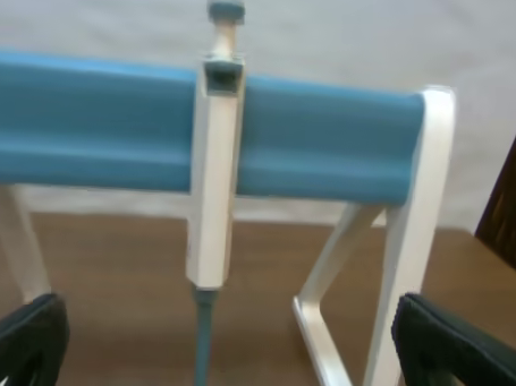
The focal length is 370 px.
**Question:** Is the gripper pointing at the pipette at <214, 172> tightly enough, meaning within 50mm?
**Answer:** yes

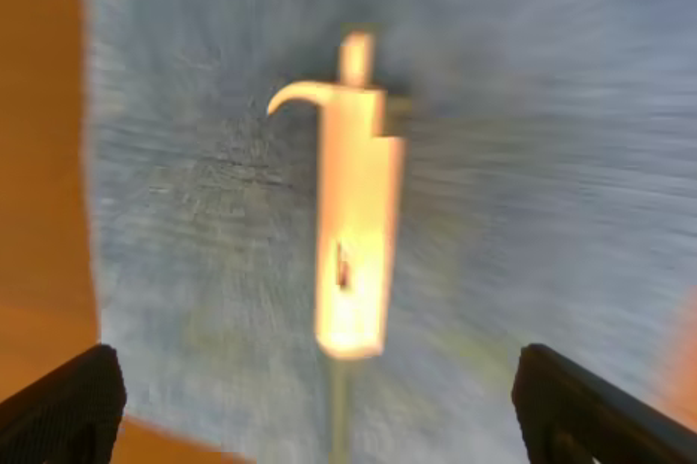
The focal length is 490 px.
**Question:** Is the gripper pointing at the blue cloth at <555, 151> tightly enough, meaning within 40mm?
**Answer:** no

